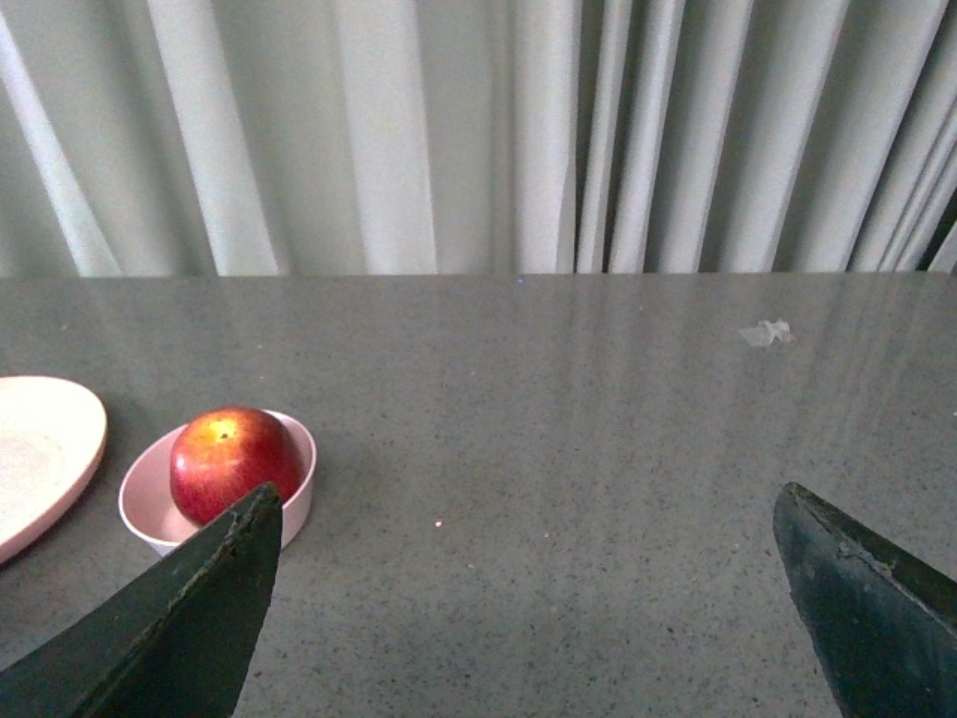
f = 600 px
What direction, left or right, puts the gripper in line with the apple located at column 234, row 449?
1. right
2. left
2. left
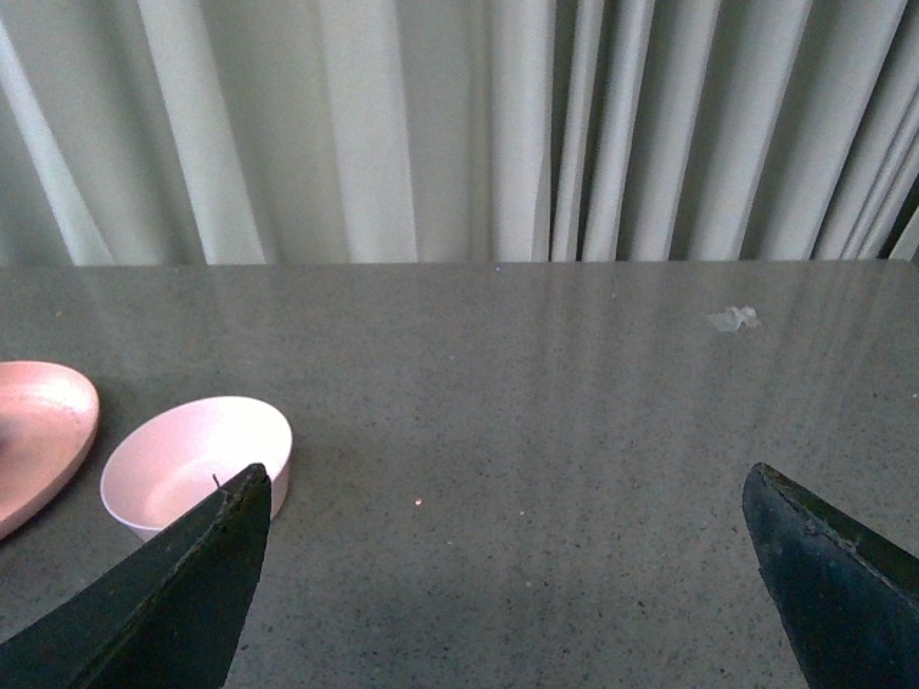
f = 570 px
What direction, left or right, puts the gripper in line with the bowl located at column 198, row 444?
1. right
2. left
2. left
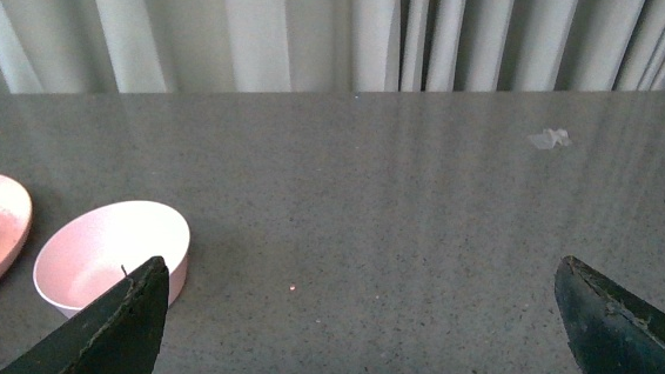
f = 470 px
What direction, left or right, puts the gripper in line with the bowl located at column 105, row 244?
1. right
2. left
2. left
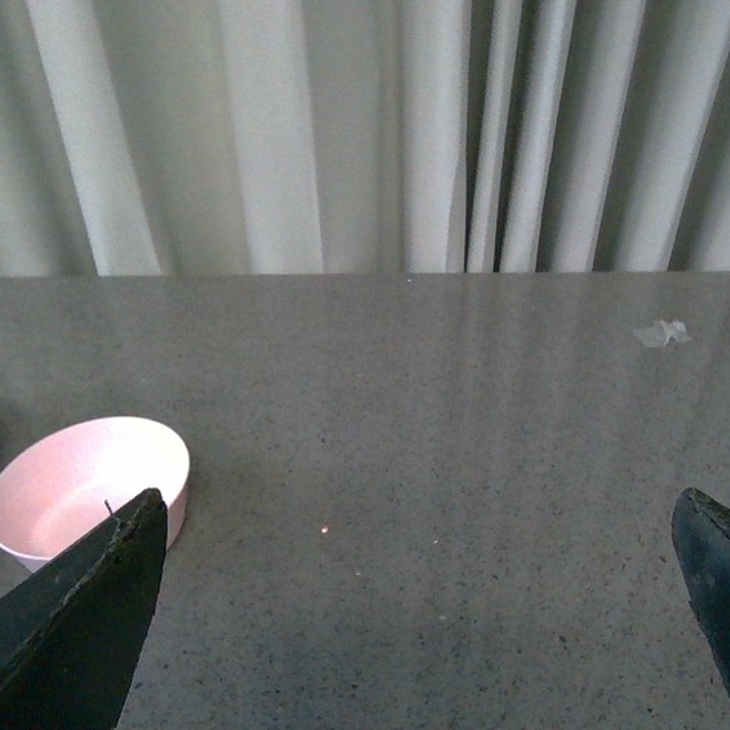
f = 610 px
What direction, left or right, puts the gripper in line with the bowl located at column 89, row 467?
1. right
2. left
2. left
